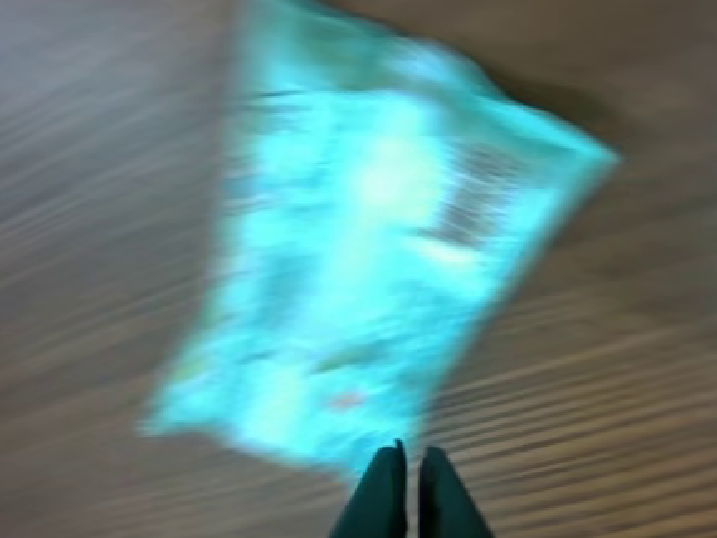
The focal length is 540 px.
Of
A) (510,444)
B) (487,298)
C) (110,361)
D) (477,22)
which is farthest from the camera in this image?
(110,361)

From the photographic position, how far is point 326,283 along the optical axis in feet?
0.524

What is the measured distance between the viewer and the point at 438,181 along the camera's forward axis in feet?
0.457

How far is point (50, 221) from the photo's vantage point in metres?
0.180

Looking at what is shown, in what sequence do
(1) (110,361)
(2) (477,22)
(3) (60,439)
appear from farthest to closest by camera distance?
(3) (60,439), (1) (110,361), (2) (477,22)

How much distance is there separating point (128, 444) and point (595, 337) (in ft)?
0.580

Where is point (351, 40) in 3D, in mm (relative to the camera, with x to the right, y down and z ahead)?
(-1, -56, 134)

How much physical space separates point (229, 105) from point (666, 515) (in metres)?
0.191

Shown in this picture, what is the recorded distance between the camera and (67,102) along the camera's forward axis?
6.33 inches

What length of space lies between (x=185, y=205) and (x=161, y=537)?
0.154 metres

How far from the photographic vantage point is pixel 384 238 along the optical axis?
0.150 metres

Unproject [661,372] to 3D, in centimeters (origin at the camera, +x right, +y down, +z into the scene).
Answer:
(9.0, 3.1, 15.1)

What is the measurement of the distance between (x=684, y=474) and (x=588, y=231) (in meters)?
0.092

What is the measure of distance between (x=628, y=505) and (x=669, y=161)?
119 millimetres

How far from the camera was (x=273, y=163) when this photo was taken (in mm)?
150

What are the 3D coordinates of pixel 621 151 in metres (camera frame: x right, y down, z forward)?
(0.066, -0.030, 0.130)

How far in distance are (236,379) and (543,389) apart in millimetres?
99

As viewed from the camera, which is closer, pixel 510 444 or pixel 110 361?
pixel 510 444

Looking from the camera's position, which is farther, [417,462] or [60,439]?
[60,439]

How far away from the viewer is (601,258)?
142 millimetres

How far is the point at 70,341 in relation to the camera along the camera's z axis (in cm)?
20.0

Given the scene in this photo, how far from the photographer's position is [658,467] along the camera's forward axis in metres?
0.165

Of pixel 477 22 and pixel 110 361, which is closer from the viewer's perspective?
pixel 477 22
